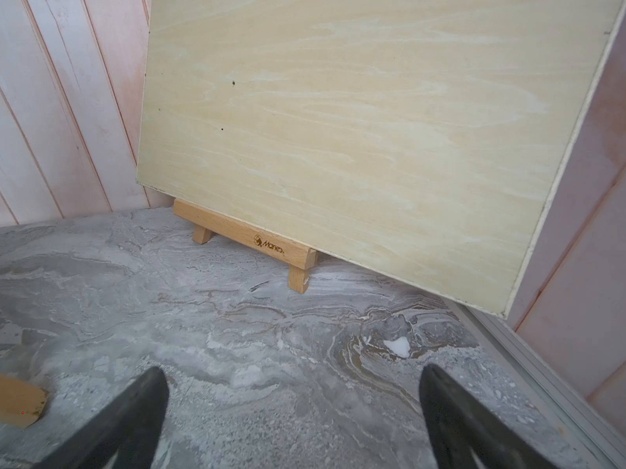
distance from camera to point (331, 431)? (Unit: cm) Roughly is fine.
18
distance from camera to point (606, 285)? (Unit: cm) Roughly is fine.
23
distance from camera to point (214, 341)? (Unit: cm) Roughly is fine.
23
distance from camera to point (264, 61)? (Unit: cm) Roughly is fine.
25
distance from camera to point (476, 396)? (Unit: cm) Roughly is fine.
21
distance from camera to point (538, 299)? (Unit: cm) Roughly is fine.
27
